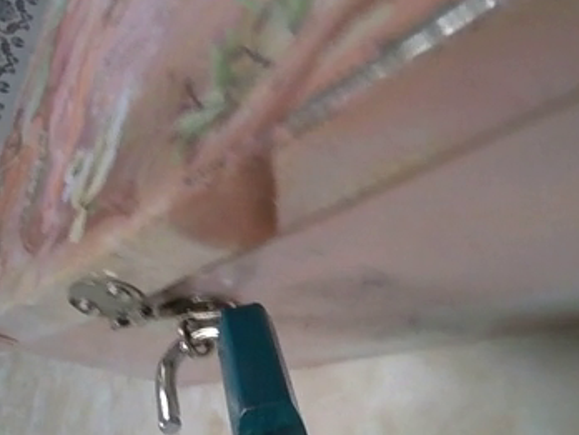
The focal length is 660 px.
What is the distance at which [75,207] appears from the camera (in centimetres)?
13.6

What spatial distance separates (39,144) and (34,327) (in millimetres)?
53

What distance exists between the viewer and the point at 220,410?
223 millimetres

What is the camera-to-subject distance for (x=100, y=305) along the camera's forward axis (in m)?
0.141

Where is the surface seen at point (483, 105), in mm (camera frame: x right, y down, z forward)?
(19, -11, 66)

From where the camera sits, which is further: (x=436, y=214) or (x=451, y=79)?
(x=436, y=214)

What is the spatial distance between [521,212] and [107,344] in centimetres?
13.0

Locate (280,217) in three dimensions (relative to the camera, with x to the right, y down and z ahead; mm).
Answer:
(-1, 0, 92)

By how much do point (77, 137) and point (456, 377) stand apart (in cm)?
10.3

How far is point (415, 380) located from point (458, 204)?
0.277ft

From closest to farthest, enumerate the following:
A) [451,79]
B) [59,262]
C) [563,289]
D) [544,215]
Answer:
[451,79] < [544,215] < [563,289] < [59,262]

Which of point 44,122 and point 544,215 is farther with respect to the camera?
point 44,122

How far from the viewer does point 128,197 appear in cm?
10.9

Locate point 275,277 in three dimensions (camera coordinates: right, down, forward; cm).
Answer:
(-0.3, 1.1, 11.5)

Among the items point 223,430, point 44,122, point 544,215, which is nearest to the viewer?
point 544,215

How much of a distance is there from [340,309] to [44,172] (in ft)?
0.300

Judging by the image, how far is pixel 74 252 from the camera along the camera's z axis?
0.418 ft

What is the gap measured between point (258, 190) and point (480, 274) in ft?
0.140

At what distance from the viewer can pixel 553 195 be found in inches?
3.22

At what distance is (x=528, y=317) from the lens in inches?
5.01

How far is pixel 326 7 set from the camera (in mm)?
74

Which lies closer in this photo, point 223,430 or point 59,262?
point 59,262

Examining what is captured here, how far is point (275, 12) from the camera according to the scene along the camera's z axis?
0.084 metres
